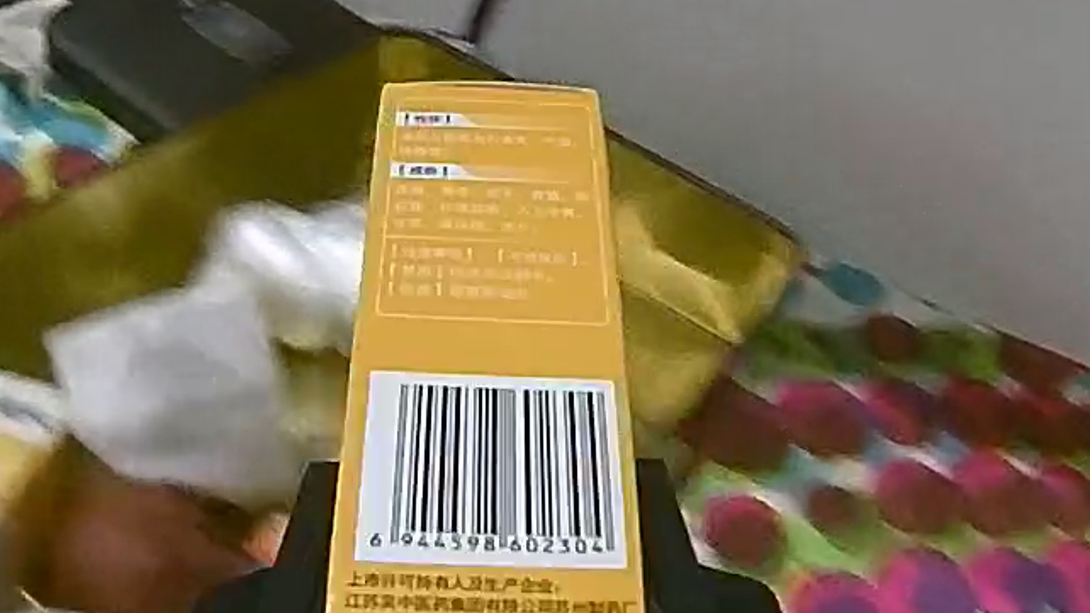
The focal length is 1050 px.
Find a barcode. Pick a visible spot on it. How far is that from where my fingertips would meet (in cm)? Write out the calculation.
Where the fingertips would meet: pixel (493, 514), depth ≈ 12.9 cm
Barcode: pixel (483, 471), depth ≈ 9.9 cm
Forward = object depth - fingertip depth = 9.9 - 12.9 = -3.0 cm
Right of the fingertips ≈ -0.1 cm
Down from the fingertips ≈ -1.3 cm
Total distance = √(forward² + right² + down²) = √((-3.0)² + (-0.1)² + (-1.3)²) = 3.3 cm
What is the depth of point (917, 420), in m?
0.314
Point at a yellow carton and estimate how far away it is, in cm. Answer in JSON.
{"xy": [483, 556], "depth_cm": 9.2}
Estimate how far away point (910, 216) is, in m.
0.358
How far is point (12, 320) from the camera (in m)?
0.255
